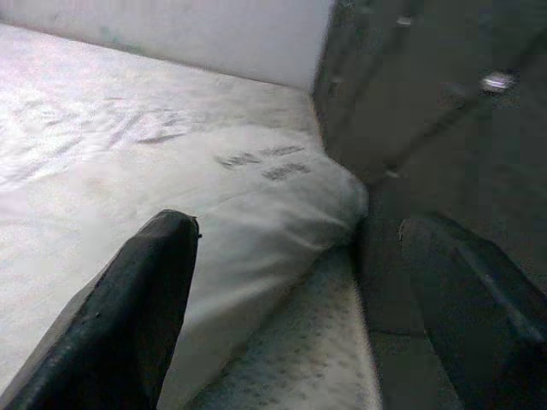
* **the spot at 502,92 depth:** 29.7 cm
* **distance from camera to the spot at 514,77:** 28.7 cm
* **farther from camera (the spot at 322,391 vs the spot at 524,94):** The spot at 322,391
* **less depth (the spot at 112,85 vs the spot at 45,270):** The spot at 45,270
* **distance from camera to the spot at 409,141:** 44.9 cm
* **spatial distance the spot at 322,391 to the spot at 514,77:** 35.2 cm
